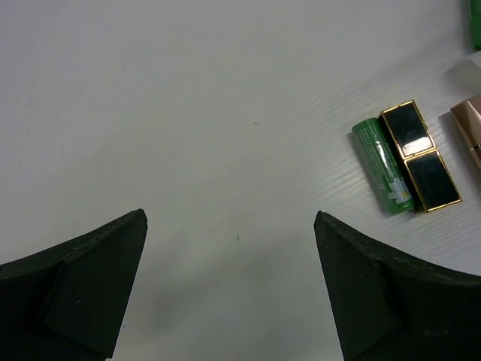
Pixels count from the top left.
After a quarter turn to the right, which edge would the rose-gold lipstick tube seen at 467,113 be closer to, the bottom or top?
Bottom.

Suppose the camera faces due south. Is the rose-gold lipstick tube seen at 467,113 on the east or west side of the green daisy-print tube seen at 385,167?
West.

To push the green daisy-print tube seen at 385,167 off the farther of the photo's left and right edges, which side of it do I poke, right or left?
Right.

